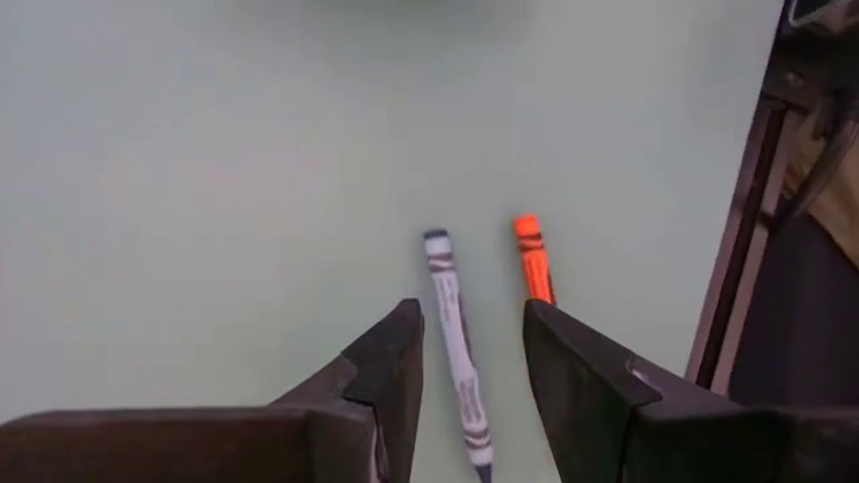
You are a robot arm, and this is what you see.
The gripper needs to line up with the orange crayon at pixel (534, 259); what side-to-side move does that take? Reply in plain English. Best guess: 1.0 inches right.
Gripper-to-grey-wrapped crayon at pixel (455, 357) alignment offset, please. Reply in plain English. Jog 0.1 inches left and 1.5 inches down.
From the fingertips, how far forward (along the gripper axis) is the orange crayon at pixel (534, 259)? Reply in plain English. That'd be 2.0 inches.
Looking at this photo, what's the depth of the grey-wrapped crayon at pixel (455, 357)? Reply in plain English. Its depth is about 6.4 inches.
